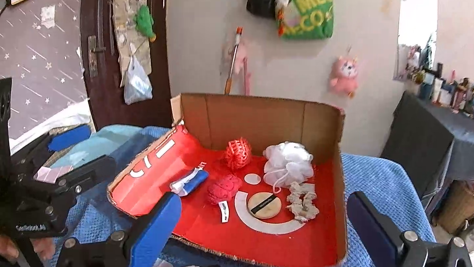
how wide the red yarn ball at [238, 154] is in meters? A rough figure will do. Leave out the unit. -> 0.05
Identify whichever of the cardboard box and the red yarn ball at [238, 154] lies farther from the camera. -> cardboard box
